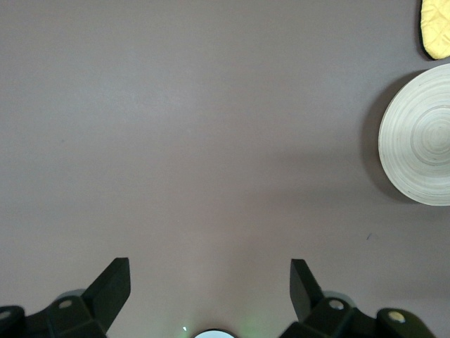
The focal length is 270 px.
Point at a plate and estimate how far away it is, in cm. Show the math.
Position in the image: (415, 129)
Endpoints: (414, 79), (414, 199)
Size in pixels = 199 - 79 = 120 px
Physical size: about 25.6 cm
Distance = focal length * physical size / size in pixels = 270 * 25.6 / 120 = 57.6 cm
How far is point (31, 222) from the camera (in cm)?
65.3
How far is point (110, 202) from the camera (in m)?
0.643
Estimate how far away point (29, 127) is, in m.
0.613
